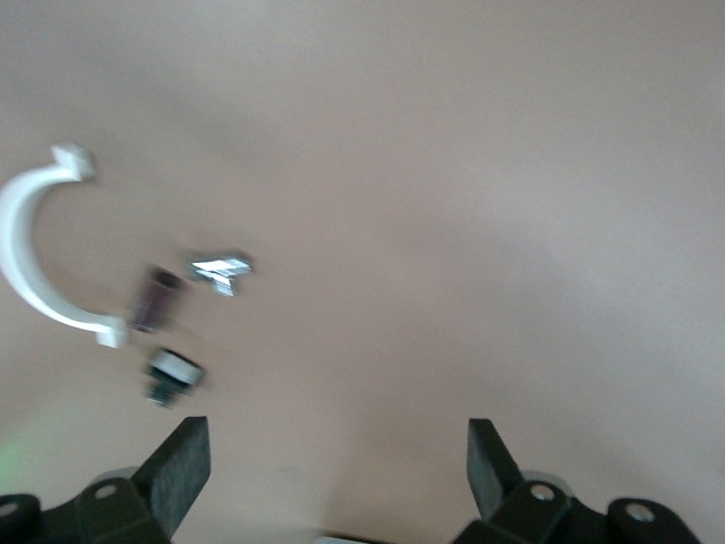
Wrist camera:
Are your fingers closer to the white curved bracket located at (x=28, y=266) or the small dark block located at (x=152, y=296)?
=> small dark block
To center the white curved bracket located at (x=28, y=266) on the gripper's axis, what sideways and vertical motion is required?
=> 332 mm left, 48 mm up
